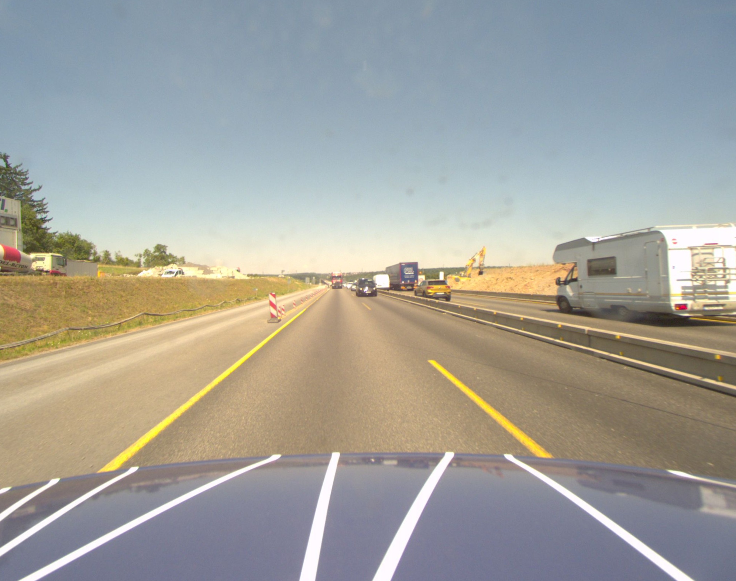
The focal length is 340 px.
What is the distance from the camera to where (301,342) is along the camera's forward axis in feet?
30.4

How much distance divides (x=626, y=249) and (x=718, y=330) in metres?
3.06

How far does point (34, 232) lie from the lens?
184ft

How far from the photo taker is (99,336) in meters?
11.5

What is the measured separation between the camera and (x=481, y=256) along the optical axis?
65511 mm

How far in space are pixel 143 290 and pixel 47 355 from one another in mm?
13807

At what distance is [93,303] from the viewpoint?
623 inches

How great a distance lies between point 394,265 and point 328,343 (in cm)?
3775

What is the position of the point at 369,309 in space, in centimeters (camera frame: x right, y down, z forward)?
(-3, 108, 1905)

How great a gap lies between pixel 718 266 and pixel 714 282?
0.41 meters

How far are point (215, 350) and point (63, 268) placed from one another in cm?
3477

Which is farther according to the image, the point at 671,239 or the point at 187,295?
the point at 187,295

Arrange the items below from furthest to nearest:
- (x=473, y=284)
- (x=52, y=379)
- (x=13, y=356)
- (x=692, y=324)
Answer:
(x=473, y=284) > (x=692, y=324) > (x=13, y=356) > (x=52, y=379)

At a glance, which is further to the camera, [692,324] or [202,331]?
[202,331]

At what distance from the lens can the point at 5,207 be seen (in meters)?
28.5

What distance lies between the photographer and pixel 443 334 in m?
10.3

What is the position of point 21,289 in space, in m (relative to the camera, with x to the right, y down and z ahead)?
(-14.99, -0.04, 13.08)

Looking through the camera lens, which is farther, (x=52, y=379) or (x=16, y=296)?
(x=16, y=296)

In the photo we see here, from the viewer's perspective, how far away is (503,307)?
1906cm

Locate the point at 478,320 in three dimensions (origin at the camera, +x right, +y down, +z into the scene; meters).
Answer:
(3.70, 1.03, 11.96)

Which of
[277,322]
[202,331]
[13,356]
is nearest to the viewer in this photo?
[13,356]

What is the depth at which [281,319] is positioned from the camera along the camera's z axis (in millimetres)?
14402

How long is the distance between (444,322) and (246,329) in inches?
295
